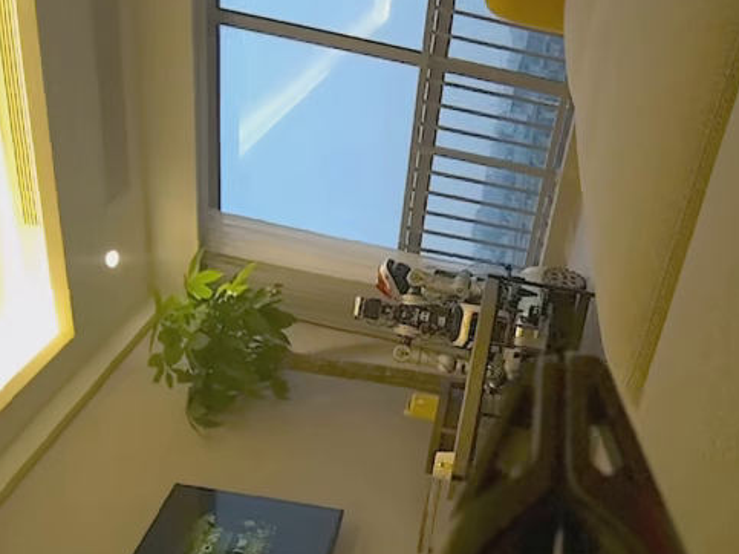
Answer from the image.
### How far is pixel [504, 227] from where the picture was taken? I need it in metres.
4.50 meters.

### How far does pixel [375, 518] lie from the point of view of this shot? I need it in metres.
3.39 meters.

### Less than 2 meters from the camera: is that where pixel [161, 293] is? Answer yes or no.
No.

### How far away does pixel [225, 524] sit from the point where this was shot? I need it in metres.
3.32 meters.

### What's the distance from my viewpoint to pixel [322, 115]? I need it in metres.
4.46 meters.

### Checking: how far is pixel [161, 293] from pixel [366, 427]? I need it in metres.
1.70 meters.

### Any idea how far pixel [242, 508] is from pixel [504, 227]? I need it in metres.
2.16 meters.

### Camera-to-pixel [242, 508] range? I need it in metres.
3.39 meters.

